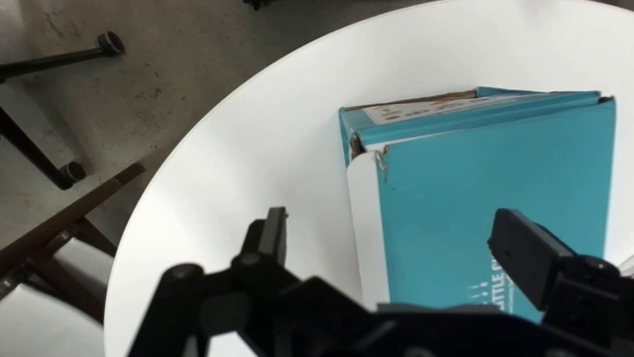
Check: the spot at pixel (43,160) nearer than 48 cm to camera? no
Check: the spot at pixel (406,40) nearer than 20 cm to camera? no
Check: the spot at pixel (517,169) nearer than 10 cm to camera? no
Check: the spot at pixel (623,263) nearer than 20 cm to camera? no
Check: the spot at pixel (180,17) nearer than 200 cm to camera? yes
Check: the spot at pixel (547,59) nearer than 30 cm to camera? no
